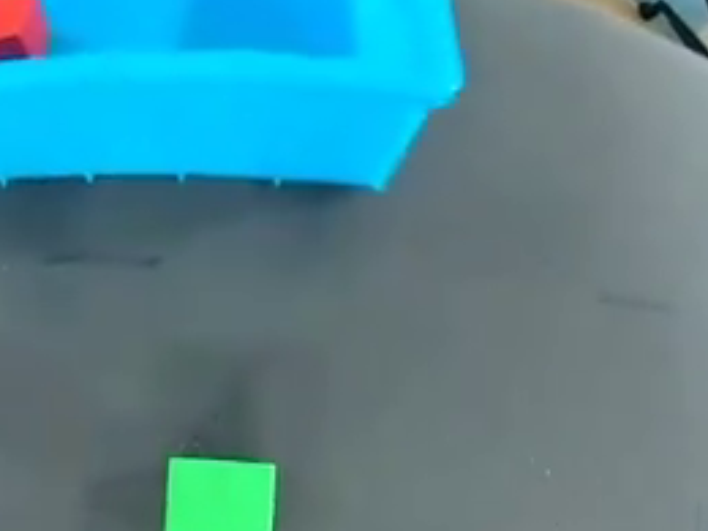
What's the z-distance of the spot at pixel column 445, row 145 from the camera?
The camera sees the spot at pixel column 445, row 145 at a depth of 8.8 in.
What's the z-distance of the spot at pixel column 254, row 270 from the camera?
The camera sees the spot at pixel column 254, row 270 at a depth of 7.5 in.
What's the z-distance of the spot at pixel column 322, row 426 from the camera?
The camera sees the spot at pixel column 322, row 426 at a depth of 7.0 in.
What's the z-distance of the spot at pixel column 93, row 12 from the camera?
The camera sees the spot at pixel column 93, row 12 at a depth of 8.5 in.
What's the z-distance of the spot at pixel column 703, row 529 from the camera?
The camera sees the spot at pixel column 703, row 529 at a depth of 7.7 in.
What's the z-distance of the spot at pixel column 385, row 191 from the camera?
The camera sees the spot at pixel column 385, row 191 at a depth of 8.3 in.
